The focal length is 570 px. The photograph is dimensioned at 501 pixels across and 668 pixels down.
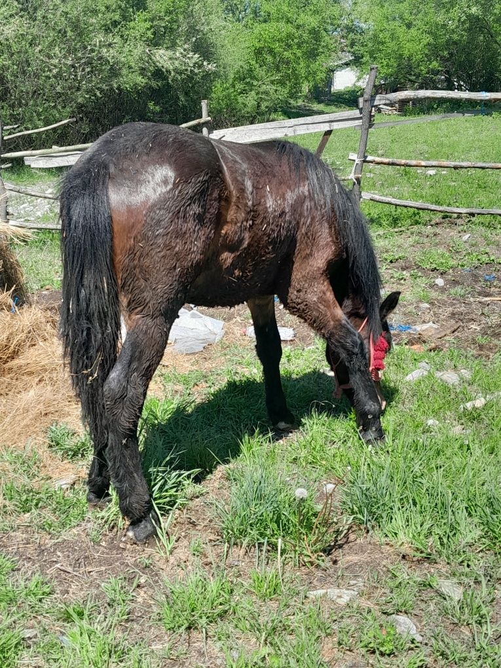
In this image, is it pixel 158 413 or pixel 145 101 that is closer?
pixel 158 413

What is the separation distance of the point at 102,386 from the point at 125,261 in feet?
2.15

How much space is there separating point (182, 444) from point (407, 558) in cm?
159

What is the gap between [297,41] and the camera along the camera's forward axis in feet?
116

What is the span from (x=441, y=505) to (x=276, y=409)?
1432mm

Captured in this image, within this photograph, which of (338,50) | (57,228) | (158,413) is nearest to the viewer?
(158,413)

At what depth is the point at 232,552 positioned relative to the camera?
2.88 meters

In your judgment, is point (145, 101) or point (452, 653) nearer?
point (452, 653)

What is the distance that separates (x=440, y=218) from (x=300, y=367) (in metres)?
5.35

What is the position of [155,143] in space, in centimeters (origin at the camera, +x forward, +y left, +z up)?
(292, 48, 97)

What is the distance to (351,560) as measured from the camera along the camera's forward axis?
112 inches

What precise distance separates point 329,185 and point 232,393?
184 centimetres

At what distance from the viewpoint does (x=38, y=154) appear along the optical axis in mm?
8414

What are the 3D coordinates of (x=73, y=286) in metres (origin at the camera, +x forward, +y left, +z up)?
(2.84, 0.88, 0.23)

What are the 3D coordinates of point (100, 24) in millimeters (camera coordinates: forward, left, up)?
(19219, 5017, 10351)

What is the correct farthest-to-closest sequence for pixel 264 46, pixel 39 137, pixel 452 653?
pixel 264 46, pixel 39 137, pixel 452 653

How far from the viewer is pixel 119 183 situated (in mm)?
2752

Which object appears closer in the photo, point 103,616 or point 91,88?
point 103,616

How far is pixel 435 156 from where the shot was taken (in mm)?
15648

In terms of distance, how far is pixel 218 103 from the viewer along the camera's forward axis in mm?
27031

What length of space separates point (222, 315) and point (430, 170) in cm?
884

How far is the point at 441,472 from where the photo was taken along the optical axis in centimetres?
319

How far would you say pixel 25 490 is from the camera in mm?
3326
